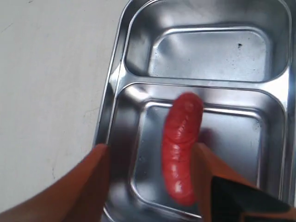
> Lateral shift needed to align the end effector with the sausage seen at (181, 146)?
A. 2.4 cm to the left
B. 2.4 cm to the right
B
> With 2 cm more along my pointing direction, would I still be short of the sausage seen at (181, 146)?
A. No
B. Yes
B
